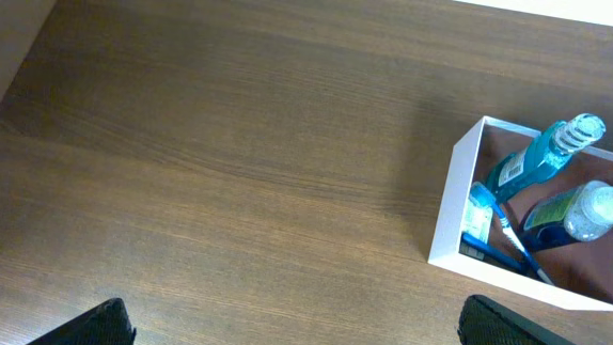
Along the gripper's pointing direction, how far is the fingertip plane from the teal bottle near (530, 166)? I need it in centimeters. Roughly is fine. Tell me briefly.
The teal bottle near (530, 166): 31 centimeters.
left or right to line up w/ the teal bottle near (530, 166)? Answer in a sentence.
I'm going with right.
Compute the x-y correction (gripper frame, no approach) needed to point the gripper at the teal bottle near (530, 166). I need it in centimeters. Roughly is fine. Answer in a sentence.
The gripper should go 27 centimeters right and 8 centimeters down.
